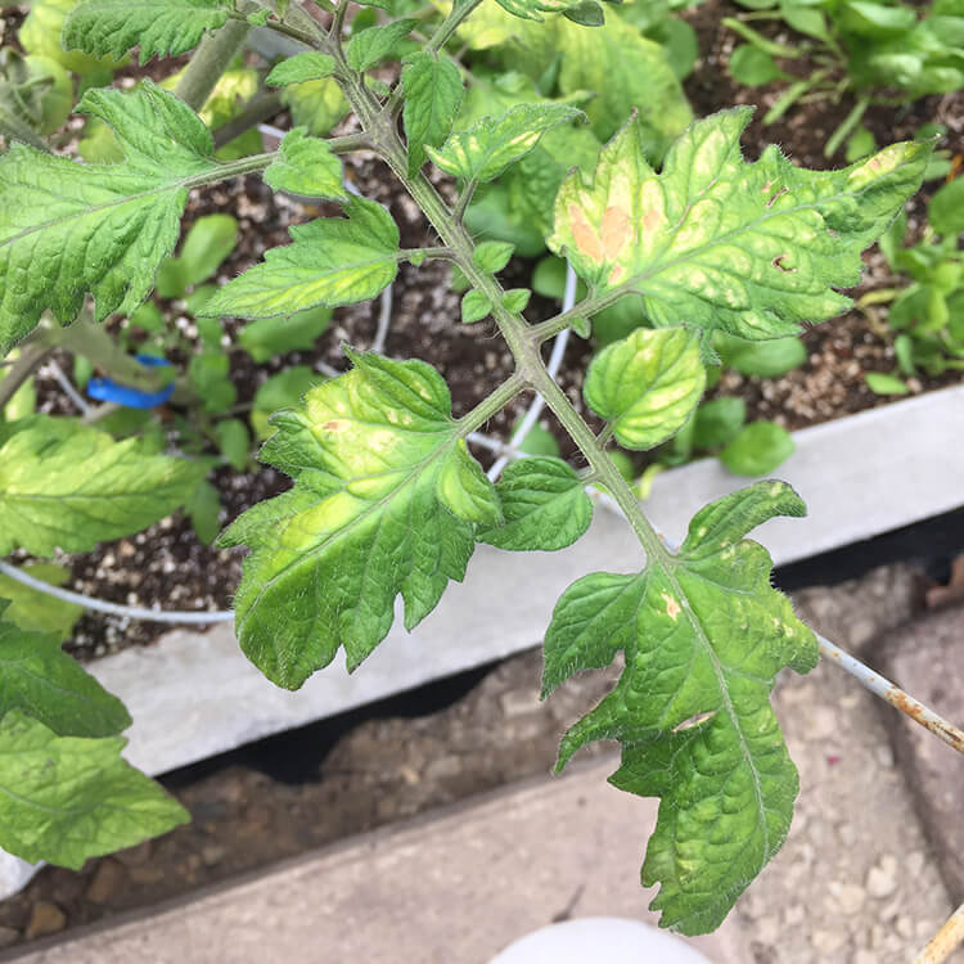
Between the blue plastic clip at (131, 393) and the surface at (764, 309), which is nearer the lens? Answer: The surface at (764, 309).
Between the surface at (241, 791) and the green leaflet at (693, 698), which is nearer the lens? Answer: The green leaflet at (693, 698).
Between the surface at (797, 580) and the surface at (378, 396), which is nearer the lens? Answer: The surface at (378, 396).
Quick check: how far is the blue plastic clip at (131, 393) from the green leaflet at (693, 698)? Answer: About 23.5 cm, straight-line.
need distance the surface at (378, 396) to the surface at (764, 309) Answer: Close to 7.9 cm.
